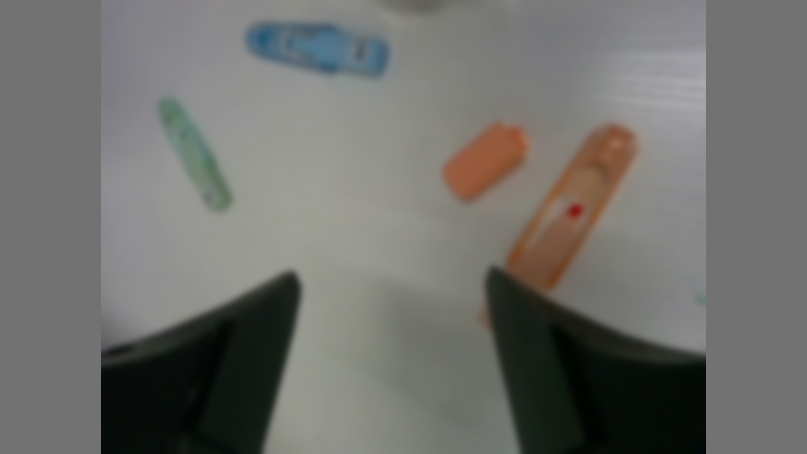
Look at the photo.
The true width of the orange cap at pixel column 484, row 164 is 25 mm.
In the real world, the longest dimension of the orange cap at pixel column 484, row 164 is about 48 mm.
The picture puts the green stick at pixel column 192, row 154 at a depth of 328 mm.
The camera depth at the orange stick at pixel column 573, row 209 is 178 mm.
